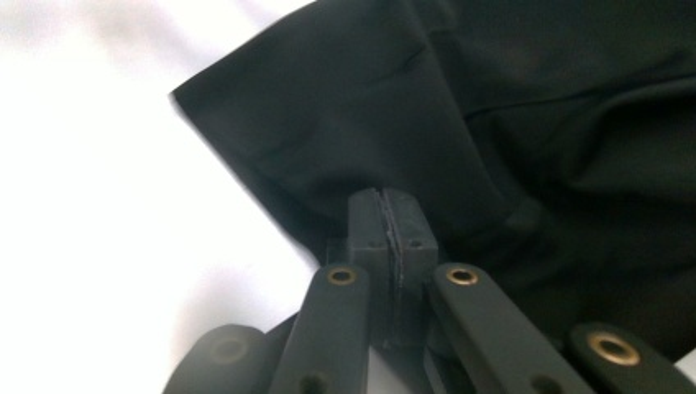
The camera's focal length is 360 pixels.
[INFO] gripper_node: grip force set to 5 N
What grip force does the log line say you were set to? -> 5 N
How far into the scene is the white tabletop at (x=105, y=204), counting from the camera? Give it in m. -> 0.130m
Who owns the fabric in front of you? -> Can't tell from the photo.
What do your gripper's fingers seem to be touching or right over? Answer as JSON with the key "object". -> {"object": "dark cloth"}
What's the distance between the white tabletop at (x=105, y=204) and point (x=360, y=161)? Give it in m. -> 0.095m
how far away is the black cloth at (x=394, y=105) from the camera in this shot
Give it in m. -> 0.132m
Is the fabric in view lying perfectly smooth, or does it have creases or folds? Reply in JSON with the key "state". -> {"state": "creased or folded"}
